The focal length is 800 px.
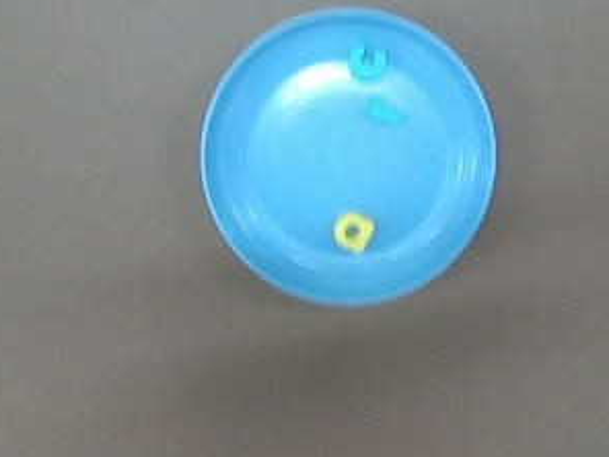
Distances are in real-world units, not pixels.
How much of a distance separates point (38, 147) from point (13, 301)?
0.382 ft

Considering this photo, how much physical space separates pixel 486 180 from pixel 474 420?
7.33 inches

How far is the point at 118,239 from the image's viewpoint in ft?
1.893

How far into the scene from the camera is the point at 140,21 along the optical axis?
54.6 cm

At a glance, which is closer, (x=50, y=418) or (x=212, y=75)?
(x=212, y=75)

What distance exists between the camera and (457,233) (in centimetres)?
55.3

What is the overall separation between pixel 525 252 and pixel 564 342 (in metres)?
0.076

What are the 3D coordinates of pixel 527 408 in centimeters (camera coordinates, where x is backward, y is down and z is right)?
(-59.1, 13.5, 16.8)

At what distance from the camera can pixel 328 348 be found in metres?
0.588

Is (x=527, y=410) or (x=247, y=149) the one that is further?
(x=527, y=410)

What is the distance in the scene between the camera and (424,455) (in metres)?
0.602

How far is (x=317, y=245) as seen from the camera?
56.7cm

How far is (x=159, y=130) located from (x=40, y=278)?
5.57 inches

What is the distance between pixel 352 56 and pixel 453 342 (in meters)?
0.218

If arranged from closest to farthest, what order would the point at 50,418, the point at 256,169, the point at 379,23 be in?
the point at 379,23, the point at 256,169, the point at 50,418

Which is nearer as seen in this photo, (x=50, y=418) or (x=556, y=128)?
(x=556, y=128)

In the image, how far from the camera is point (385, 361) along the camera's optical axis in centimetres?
58.8

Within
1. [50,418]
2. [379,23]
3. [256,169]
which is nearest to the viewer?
[379,23]

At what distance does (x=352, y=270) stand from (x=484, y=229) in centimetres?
9.8

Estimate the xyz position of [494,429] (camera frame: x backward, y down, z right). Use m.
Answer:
(-0.596, 0.152, 0.144)

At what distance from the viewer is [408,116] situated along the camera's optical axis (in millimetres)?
549

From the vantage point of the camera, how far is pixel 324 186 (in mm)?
561

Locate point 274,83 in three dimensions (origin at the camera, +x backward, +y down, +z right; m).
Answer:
(-0.546, -0.098, -0.020)
